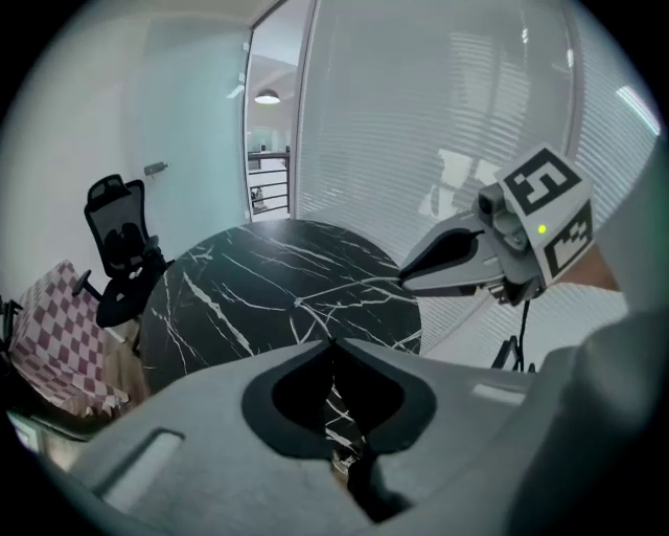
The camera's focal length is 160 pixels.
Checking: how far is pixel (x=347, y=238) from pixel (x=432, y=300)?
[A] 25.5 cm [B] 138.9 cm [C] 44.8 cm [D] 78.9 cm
[C] 44.8 cm
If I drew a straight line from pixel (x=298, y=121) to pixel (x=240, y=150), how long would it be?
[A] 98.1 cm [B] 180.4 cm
[A] 98.1 cm
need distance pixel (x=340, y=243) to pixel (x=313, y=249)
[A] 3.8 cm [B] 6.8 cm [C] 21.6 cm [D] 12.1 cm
[D] 12.1 cm
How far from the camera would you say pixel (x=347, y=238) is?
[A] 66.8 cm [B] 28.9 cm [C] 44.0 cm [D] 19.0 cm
[A] 66.8 cm
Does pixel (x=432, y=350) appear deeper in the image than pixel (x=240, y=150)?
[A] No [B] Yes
[A] No
